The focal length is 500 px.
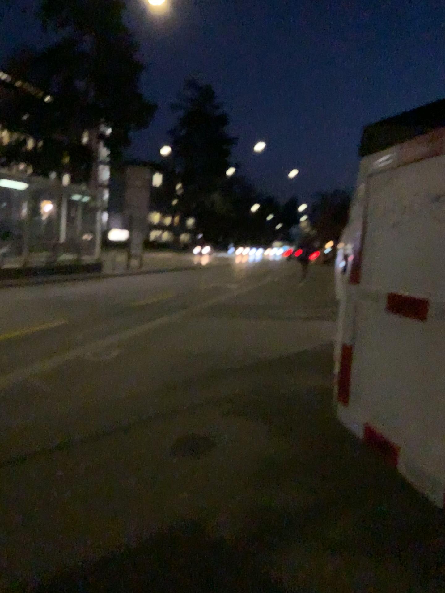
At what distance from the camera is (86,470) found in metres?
2.92

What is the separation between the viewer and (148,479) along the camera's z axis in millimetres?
2850

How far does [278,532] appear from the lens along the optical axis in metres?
2.40

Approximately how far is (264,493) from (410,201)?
6.60 feet

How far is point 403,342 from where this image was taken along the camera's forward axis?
3166 millimetres

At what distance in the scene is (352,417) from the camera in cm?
388

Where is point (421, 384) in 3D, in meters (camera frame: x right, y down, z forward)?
(1.18, 0.56, 2.94)

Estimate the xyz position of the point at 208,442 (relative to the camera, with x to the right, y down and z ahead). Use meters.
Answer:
(-0.09, 1.06, 3.45)

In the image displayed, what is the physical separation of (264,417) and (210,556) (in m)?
1.92

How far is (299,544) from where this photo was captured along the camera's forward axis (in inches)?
90.9

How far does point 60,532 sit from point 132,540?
0.33 meters

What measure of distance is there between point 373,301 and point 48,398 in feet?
8.93

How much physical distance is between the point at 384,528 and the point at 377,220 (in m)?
2.06

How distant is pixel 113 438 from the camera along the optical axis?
11.2 feet

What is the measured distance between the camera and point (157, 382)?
15.8 ft

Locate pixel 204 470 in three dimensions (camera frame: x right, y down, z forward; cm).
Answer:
(-11, 109, 302)

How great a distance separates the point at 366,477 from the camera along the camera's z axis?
306 centimetres
